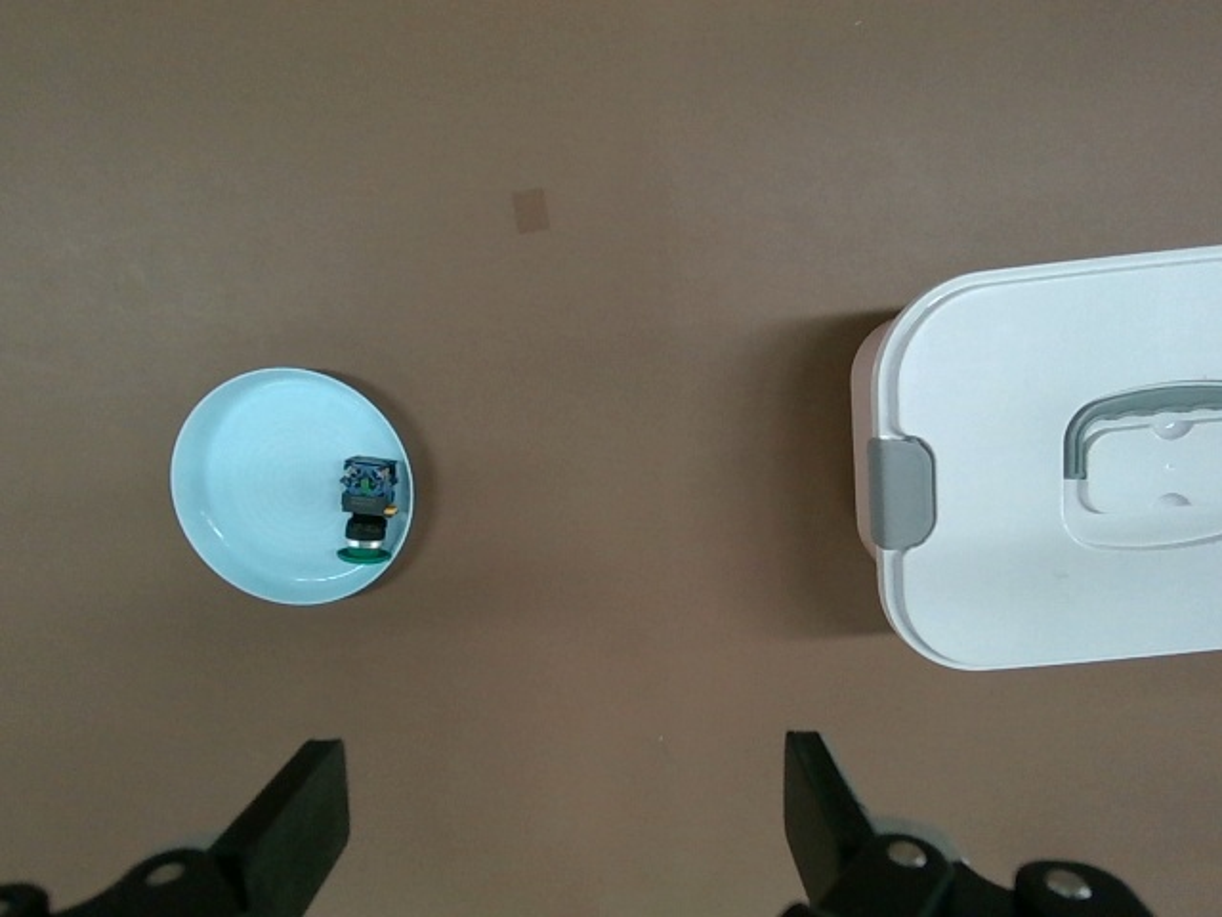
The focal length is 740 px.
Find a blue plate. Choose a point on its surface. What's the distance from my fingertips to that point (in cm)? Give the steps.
Where the fingertips would meet: pixel (570, 746), depth: about 16.4 cm
Blue plate: pixel (264, 444), depth: about 56.8 cm
Forward = object depth - fingertip depth = 56.8 - 16.4 = 40.4 cm
Right of the fingertips: about -26.1 cm
Down from the fingertips: about -8.0 cm
Straight-line distance = sqrt(forward^2 + right^2 + down^2) = sqrt(40.4^2 + (-26.1)^2 + (-8.0)^2) = 48.8 cm
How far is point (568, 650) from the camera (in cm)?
60.5
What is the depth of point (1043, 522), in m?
0.43
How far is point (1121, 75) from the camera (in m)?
0.53
